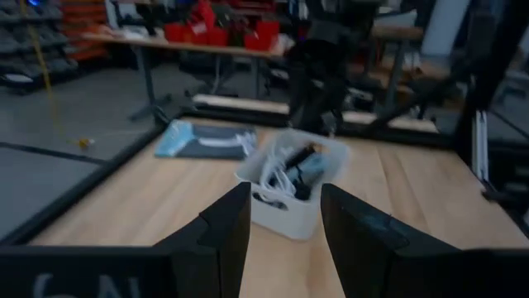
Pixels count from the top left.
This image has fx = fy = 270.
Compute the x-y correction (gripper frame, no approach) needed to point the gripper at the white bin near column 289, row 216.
Right: 21 mm, down: 159 mm

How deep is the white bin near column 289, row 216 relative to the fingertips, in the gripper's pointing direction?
About 228 mm

